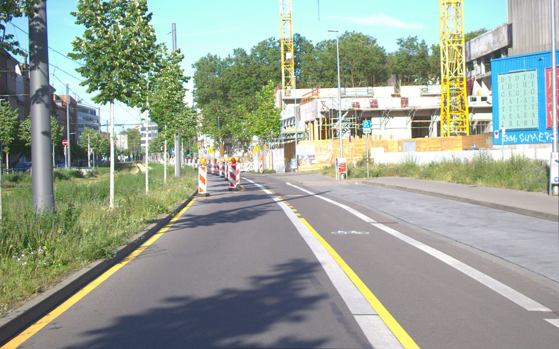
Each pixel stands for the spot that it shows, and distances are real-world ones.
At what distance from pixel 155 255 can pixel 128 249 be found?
1.53ft

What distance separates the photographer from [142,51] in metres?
25.3

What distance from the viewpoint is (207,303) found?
416 inches

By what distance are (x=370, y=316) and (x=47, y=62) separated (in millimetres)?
9120

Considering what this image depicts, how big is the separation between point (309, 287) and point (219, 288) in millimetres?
1094

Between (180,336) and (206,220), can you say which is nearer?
(180,336)

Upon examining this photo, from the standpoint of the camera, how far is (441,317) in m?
9.64

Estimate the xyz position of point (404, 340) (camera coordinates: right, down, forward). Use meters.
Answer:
(1.07, 1.43, 8.44)

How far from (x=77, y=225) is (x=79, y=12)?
34.5 feet

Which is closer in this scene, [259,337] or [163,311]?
[259,337]

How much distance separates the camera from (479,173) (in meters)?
41.5

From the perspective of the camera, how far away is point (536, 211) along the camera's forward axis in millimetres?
23517

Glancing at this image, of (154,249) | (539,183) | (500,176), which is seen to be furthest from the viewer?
(500,176)

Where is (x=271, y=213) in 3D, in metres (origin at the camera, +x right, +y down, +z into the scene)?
(-0.17, 1.12, 26.49)

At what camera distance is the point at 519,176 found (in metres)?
36.6

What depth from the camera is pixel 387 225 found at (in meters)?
22.4

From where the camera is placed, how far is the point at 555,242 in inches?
676

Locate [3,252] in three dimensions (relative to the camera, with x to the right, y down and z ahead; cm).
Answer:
(-357, 106, 1298)

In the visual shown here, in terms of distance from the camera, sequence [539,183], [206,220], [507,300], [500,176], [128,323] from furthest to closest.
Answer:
[500,176] > [539,183] > [206,220] > [507,300] > [128,323]

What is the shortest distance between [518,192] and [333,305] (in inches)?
840

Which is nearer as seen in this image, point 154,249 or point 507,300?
point 507,300

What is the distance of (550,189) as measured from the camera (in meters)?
30.8

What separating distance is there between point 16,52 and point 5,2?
2.40ft
